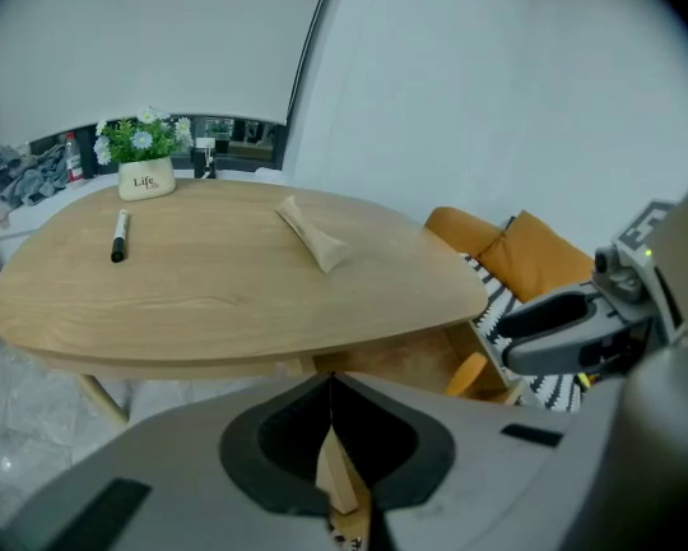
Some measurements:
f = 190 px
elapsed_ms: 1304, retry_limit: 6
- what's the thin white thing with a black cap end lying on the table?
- It looks like a marker pen.
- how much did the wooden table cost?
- Can't tell the table's price from a photo.
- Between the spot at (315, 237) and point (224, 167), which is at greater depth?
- That would be point (224, 167).
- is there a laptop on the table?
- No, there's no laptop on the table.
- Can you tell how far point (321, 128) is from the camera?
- About 54.0 centimetres from the camera.
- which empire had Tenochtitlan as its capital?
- The Aztec Empire
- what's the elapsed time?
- 1304 ms
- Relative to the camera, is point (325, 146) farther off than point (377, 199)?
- nope
